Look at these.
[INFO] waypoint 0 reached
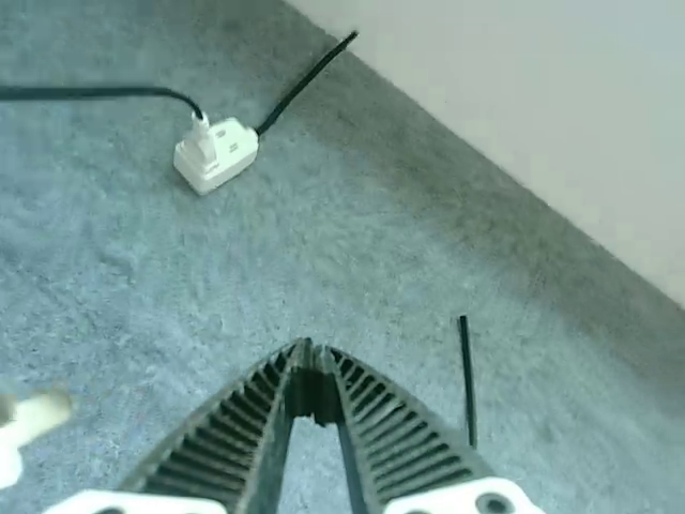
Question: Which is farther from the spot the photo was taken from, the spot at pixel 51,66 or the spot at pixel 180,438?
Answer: the spot at pixel 51,66

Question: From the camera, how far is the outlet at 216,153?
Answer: 29.4cm

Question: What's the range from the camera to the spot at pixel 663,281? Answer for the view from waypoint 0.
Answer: 45.2cm

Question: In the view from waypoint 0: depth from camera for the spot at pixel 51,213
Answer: 27.3cm

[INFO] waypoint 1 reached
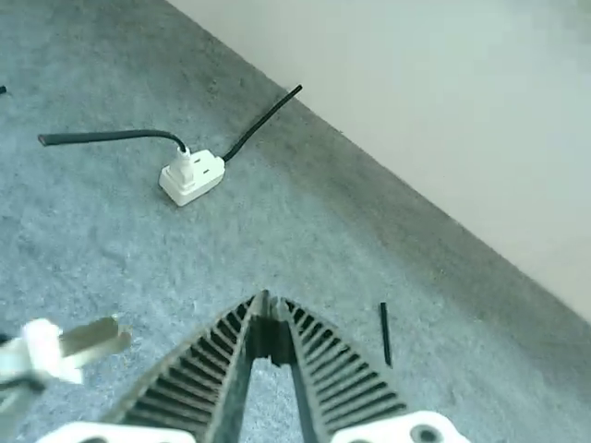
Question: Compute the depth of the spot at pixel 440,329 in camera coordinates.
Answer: 40.4cm

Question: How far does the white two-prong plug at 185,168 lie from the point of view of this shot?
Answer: 32.3cm

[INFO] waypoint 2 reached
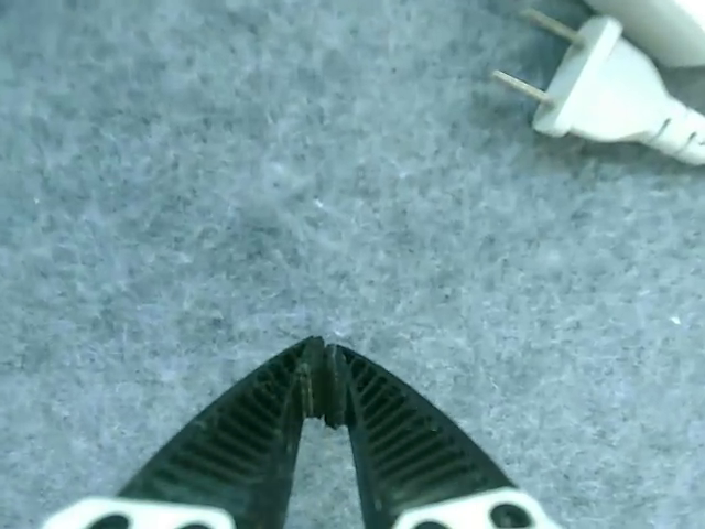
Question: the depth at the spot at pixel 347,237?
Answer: 12.0cm

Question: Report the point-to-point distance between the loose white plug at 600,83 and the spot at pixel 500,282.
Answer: 4.9cm

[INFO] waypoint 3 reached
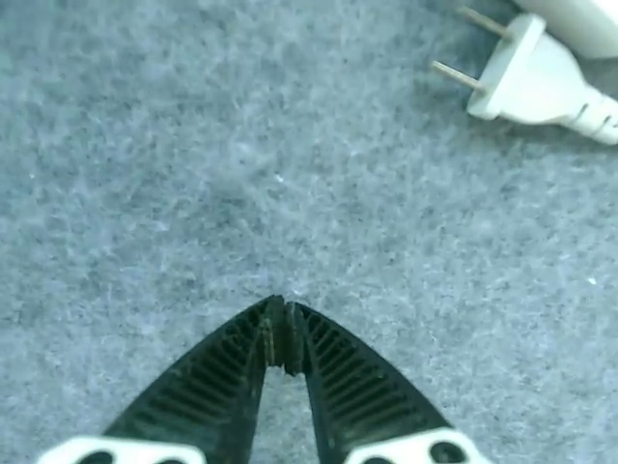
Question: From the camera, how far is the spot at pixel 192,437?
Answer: 7.7cm

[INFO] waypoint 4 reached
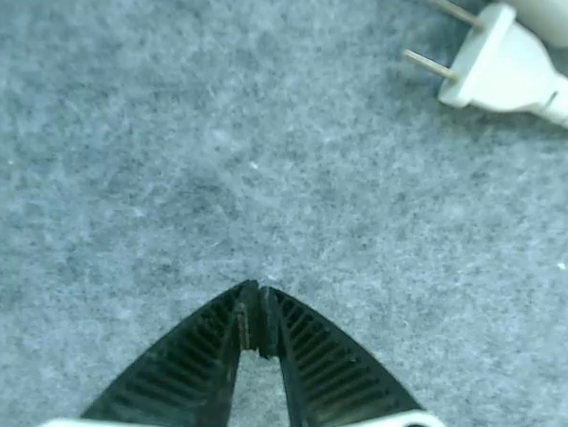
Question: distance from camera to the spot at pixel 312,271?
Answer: 12.6cm

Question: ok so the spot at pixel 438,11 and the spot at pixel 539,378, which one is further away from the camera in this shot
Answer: the spot at pixel 539,378

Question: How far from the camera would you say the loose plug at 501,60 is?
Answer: 9.8cm

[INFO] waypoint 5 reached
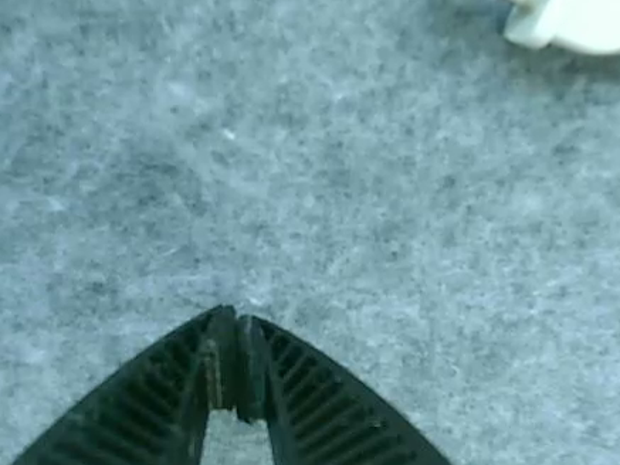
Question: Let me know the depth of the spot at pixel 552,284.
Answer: 12.8cm

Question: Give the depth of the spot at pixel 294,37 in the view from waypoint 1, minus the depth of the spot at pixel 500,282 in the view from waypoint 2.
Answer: 30.9cm

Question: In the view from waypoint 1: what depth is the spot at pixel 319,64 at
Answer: 44.0cm

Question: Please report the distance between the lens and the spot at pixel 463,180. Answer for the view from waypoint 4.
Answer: 11.8cm

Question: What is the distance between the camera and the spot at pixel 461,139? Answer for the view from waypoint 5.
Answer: 11.9cm

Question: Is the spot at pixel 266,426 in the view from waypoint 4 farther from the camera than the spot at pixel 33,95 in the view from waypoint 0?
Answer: no

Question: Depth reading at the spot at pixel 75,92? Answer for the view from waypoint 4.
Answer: 11.5cm

